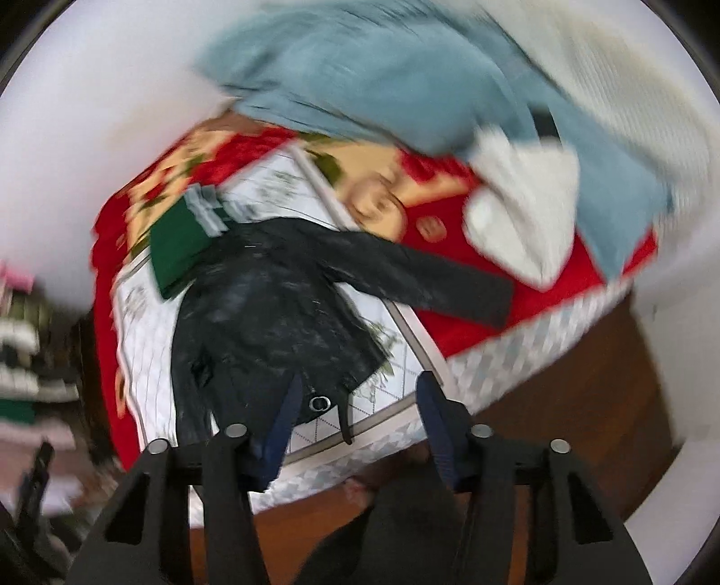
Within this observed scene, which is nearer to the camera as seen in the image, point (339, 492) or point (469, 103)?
point (469, 103)

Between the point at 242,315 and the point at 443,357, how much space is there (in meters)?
0.447

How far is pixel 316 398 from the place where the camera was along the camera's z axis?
0.520 metres

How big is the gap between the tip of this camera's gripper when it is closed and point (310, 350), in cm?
43.9

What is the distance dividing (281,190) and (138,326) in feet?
2.107

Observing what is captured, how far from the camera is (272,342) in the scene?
57.7 centimetres

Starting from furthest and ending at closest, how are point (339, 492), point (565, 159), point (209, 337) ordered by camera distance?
point (339, 492) → point (209, 337) → point (565, 159)

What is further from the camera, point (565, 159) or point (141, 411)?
point (141, 411)

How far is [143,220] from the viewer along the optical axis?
84.4 centimetres

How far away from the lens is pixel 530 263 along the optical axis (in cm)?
48.9

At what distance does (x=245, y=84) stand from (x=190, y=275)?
65.1 cm

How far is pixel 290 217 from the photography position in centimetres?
65.5

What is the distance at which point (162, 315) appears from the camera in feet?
2.281

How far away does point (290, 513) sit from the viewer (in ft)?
2.870

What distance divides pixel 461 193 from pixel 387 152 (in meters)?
0.238

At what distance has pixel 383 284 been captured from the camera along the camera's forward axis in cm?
56.3

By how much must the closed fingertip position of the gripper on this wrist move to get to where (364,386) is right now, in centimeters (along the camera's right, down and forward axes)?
(1.1, 11.8, 38.8)

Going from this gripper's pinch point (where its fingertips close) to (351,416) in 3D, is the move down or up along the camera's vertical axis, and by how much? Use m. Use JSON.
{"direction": "down", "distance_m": 0.175}

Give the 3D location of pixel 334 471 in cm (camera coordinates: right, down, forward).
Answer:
(-4.9, 34.1, 49.6)

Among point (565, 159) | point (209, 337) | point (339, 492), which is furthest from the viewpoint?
point (339, 492)

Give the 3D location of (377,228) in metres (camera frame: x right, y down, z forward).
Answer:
(0.044, -0.174, 0.623)

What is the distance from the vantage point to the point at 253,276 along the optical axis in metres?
0.621

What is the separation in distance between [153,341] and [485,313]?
89.2 cm

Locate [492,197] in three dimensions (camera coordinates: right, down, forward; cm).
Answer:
(30.3, -24.1, 54.1)

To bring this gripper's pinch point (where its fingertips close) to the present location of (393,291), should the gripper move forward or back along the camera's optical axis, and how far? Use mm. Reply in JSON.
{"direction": "forward", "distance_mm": 427}

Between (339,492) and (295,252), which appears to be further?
(339,492)

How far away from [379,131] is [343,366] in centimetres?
59.1
